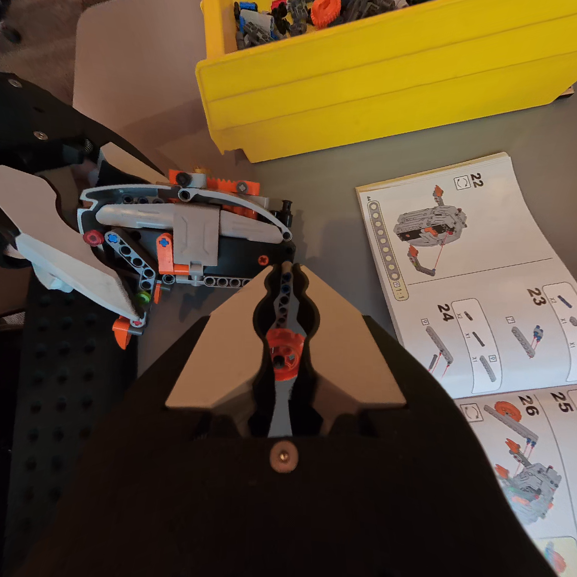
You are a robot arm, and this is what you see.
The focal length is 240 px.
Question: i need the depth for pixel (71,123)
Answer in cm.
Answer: 16 centimetres

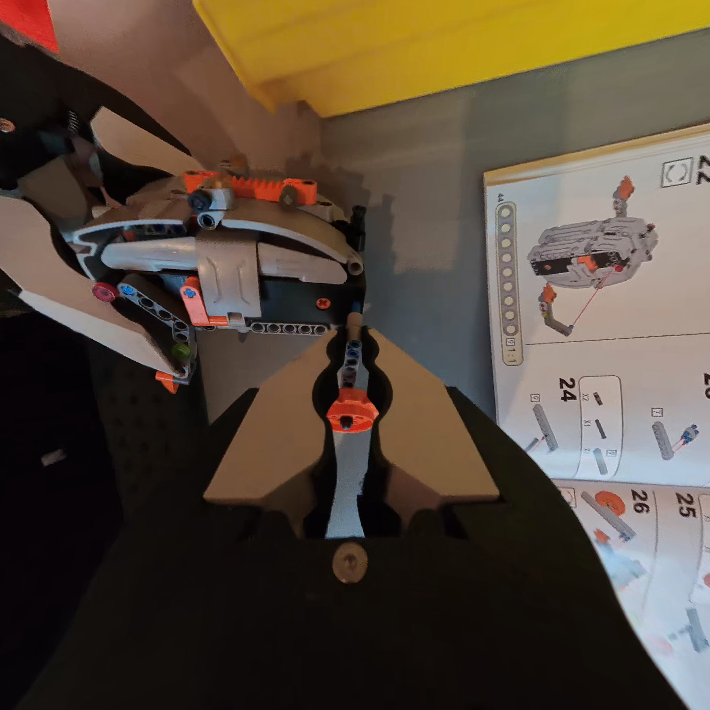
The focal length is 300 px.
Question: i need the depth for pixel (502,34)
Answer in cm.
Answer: 12 centimetres

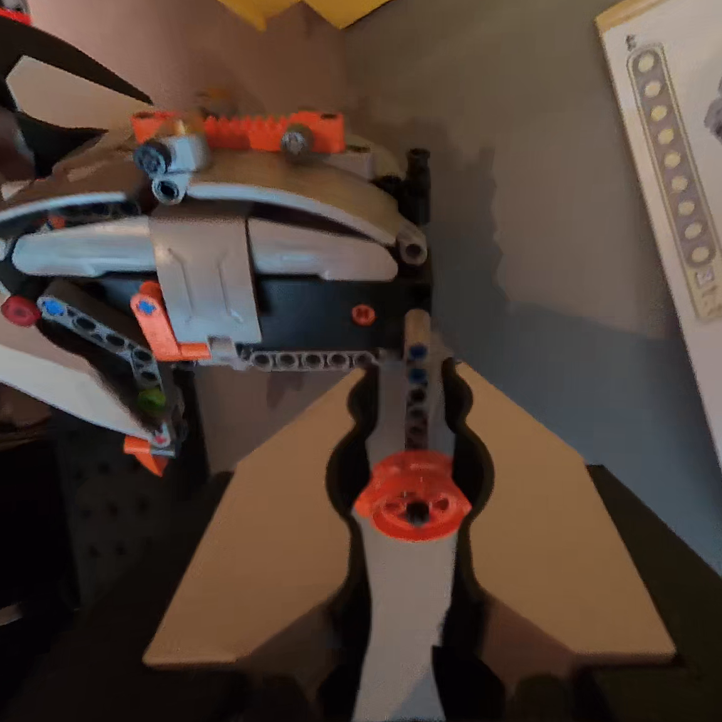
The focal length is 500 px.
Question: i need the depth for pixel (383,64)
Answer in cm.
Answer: 22 centimetres

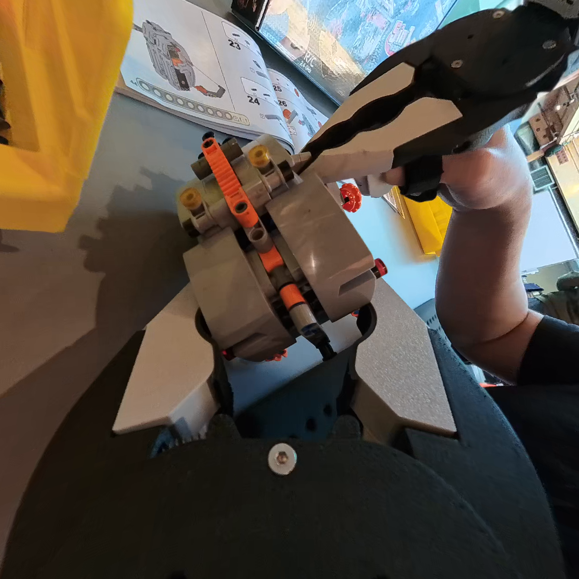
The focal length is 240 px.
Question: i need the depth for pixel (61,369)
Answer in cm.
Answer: 10 centimetres

